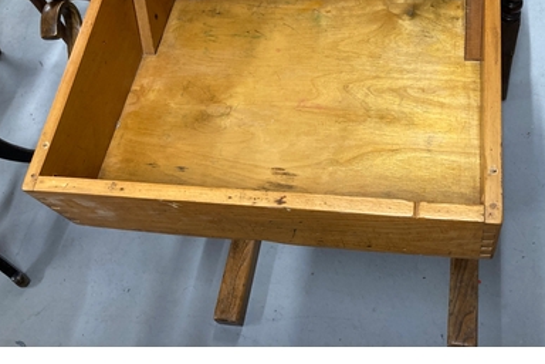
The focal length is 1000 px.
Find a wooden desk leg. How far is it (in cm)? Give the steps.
Position in the image: (237, 282)
Edges: (226, 324), (247, 239)
Size in the image = √((247 - 226)² + (324 - 239)²) = 88 px
Real size ≈ 14.0 cm
Distance from the camera = focal length × real size / size in the image = 1000 × 14.0 / 88 = 159.1 cm
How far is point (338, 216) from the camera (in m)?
1.18
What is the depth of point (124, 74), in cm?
144.8
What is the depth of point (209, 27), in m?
1.52
